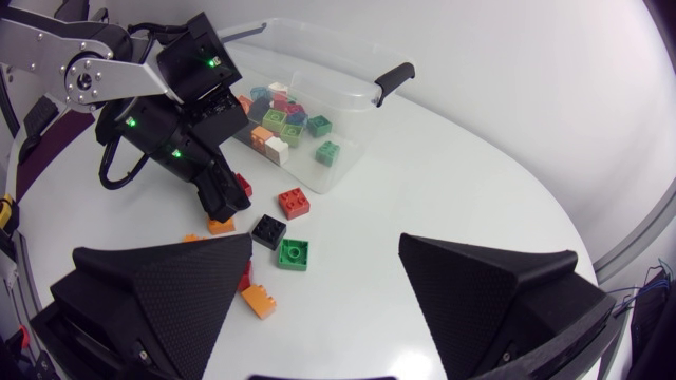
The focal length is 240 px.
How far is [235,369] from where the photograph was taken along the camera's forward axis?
17.5 centimetres

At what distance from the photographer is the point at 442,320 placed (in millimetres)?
65

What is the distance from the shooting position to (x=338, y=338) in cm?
21.8

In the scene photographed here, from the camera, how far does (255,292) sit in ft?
0.697

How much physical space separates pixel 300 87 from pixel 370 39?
451 mm

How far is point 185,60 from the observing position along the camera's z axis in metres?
0.160

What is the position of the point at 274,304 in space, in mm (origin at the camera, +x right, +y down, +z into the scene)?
(-54, 126, 212)

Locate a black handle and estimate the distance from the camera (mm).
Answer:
(393, 77), 229 mm

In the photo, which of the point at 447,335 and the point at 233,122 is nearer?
the point at 447,335

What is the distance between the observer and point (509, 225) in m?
0.355

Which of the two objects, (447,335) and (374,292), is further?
(374,292)

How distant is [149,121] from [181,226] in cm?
16.0

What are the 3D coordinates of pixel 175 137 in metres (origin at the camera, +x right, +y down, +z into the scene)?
(-0.145, -0.038, 0.193)

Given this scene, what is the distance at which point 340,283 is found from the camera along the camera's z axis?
26.3cm

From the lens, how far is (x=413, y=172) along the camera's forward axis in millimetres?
404

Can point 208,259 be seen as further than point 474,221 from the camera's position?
No

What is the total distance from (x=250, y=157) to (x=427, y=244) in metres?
0.339

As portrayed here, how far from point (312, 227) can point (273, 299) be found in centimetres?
11.4
